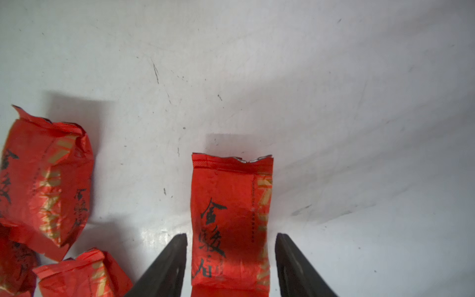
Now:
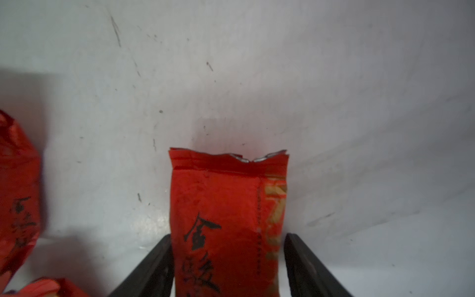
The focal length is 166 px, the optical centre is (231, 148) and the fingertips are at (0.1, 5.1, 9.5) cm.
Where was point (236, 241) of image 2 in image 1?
[237, 217]
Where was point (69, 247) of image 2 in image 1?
[107, 231]
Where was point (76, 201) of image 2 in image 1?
[116, 194]
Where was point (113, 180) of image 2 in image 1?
[146, 178]
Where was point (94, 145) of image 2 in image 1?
[134, 152]
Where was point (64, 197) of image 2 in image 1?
[108, 191]
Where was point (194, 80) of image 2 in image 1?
[209, 106]
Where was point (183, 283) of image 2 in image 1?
[198, 249]
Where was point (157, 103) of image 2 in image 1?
[182, 122]
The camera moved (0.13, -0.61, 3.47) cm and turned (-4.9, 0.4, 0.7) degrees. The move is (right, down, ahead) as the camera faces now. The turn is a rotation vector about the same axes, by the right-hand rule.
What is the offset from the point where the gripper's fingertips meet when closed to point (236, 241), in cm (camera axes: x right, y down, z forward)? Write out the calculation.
Same point in image 1: (237, 217)
Lens distortion: small
Corrected for the turn = (237, 217) rotated by (4.9, -0.4, -0.7) degrees = (236, 201)
Disparity in y = 201 − 241 = -40 px
Pixels from centre = 201 − 148 = 53 px
Depth = (focal length × move down − pixels from centre × move ahead) / disparity = (166 × (-0.61) − 53 × 3.47) / (-40) = (-101.26 − 183.91) / (-40) = -285.17 / (-40) = 7.1 cm
Right of the camera ≈ 0.2 cm
Down from the camera ≈ 3.7 cm
Offset = (right, down, depth) − fingertips = (0.2, 3.7, 7.1) − (0.1, 5.1, 9.5) = (0.1, -1.4, -2.4) cm
Between the fingers? no
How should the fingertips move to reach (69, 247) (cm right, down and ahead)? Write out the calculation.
Same point in image 1: (107, 231)
Lens distortion: small
Corrected for the turn = (107, 231) rotated by (4.9, -0.4, -0.7) degrees = (111, 216)
Disparity in x = 111 − 69 = 42 px
Pixels from centre = 111 − 231 = -120 px
Depth = (focal length × move right − pixels from centre × move ahead) / disparity = (166 × 0.13 − (-120) × 3.47) / 42 = (21.58 − (-416.4)) / 42 = 437.98 / 42 = 10.4 cm
Right of the camera ≈ -10.2 cm
Down from the camera ≈ 5.8 cm
Offset = (right, down, depth) − fingertips = (-10.2, 5.8, 10.4) − (0.1, 5.1, 9.5) = (-10.3, 0.7, 0.9) cm
Between the fingers? no
